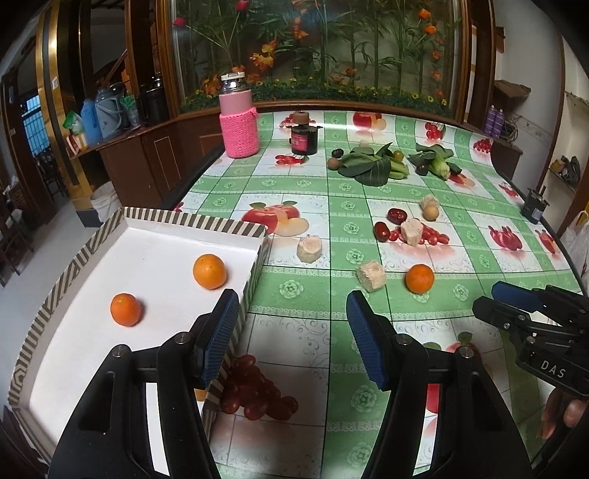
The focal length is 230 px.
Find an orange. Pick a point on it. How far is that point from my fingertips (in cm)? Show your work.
Where the fingertips would meet: pixel (291, 300), depth ≈ 13.1 cm
Orange: pixel (209, 272), depth ≈ 19.8 cm
Ahead = object depth - fingertip depth = 19.8 - 13.1 = 6.7 cm
Right of the fingertips ≈ -7.5 cm
Down from the fingertips ≈ -0.6 cm
Straight-line distance = sqrt(ahead^2 + right^2 + down^2) = sqrt(6.7^2 + (-7.5)^2 + (-0.6)^2) = 10.1 cm
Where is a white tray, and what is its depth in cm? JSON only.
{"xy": [144, 253], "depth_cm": 24.1}
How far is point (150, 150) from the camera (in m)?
1.11
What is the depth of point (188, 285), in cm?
21.4
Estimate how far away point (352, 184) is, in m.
0.36
